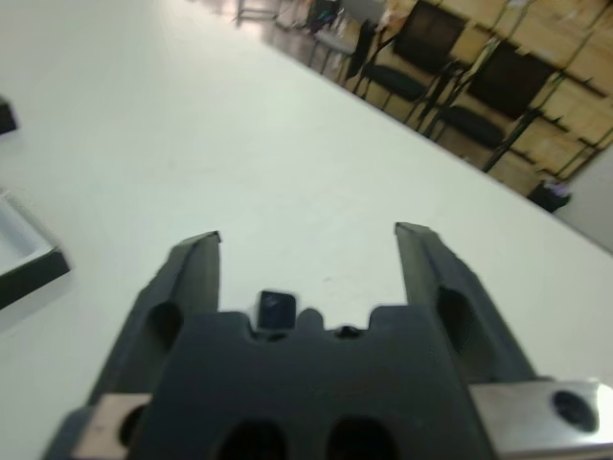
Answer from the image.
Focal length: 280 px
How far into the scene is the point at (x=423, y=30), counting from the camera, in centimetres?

The depth is 190.7 cm.

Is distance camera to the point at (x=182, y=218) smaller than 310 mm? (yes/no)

Yes.

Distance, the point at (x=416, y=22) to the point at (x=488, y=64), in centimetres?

approx 56.6 cm

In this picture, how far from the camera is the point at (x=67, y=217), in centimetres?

That's 19.7 cm.

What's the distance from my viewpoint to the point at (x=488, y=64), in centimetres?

Roughly 182.1 cm.

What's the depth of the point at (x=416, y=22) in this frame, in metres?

1.913 m, roughly.

